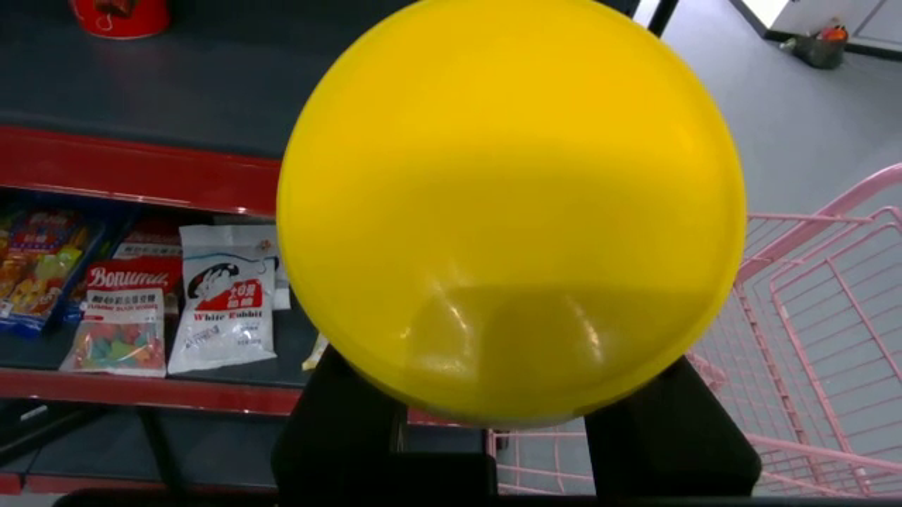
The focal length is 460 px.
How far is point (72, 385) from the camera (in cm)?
61.6
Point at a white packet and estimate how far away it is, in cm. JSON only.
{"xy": [223, 337], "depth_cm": 64.3}
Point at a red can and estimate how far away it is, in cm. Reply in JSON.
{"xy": [102, 23], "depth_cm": 35.9}
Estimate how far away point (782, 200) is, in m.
2.096
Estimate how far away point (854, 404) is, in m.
1.387
